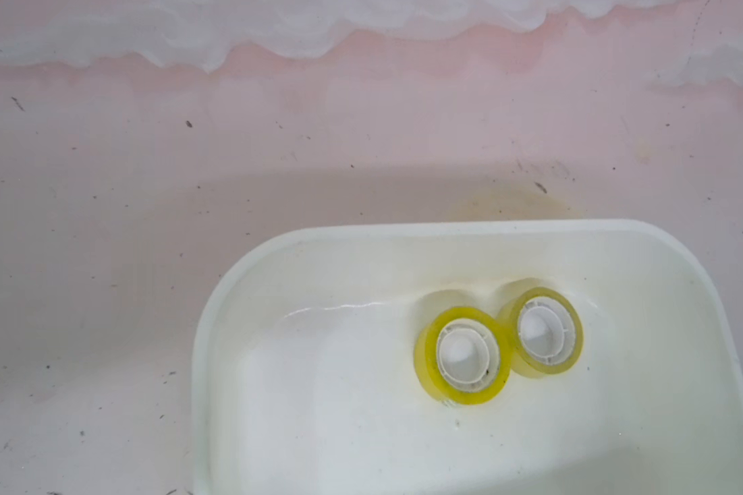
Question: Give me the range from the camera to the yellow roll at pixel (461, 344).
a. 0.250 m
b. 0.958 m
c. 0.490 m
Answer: a. 0.250 m

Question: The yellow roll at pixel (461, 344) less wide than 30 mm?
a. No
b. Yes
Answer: a. No

